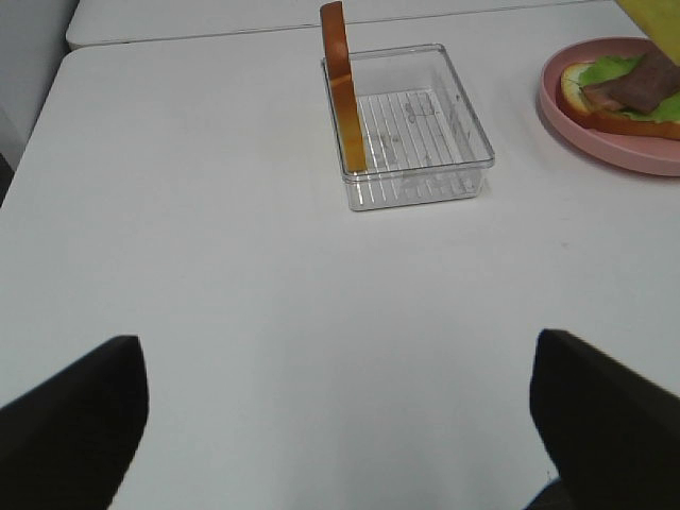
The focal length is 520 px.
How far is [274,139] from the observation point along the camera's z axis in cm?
55.5

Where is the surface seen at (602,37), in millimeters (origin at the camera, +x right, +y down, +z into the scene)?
(298, -219, 596)

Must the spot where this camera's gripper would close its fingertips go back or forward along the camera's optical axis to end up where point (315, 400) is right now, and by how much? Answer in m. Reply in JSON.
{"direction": "forward", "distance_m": 0.249}

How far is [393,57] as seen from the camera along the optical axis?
572 millimetres

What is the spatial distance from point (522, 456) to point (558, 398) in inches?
10.48

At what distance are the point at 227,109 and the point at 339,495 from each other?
0.417 meters

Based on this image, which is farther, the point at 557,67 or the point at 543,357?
the point at 557,67

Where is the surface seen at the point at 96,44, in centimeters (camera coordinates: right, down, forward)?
(-31.4, -24.4, 68.7)

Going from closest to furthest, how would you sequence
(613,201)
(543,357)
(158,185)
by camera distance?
1. (543,357)
2. (613,201)
3. (158,185)

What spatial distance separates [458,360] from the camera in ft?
1.262

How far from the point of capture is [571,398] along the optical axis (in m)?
0.104

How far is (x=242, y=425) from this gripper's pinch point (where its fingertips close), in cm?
26.7

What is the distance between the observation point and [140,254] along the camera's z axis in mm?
460

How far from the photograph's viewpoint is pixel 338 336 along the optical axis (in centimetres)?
40.1

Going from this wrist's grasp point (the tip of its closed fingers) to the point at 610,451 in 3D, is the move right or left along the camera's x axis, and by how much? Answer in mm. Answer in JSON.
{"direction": "right", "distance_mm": 47}

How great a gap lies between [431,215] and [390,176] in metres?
0.056

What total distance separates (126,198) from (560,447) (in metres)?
0.474

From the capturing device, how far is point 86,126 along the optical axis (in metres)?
0.578

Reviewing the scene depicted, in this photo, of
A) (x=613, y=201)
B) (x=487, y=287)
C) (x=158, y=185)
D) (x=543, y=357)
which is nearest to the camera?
(x=543, y=357)

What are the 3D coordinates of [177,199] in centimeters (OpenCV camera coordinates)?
(-15.3, -3.1, 50.2)

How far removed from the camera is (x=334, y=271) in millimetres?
442

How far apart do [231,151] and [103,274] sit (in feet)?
0.583

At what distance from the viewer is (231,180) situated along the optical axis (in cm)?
51.7

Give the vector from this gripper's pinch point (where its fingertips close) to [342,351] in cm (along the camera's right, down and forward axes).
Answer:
(0.4, 5.8, 27.2)

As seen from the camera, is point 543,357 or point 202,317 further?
point 202,317

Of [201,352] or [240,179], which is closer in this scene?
[201,352]
